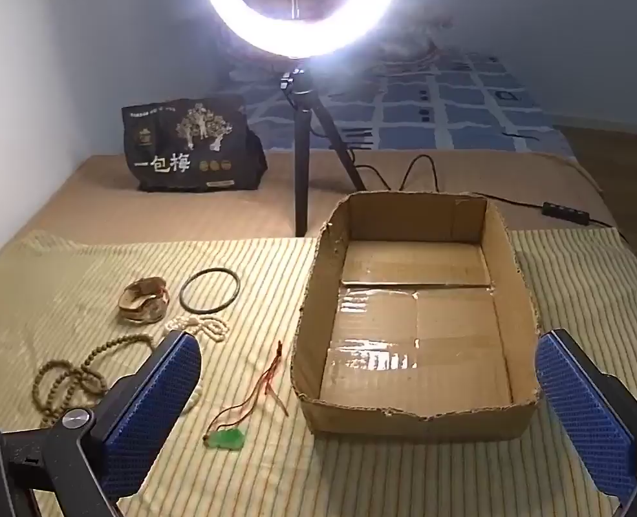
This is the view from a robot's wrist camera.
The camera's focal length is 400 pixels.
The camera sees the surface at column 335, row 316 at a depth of 37 cm.
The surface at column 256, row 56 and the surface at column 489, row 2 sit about 97 cm from each other.
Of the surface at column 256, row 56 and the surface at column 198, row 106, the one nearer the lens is the surface at column 198, row 106.
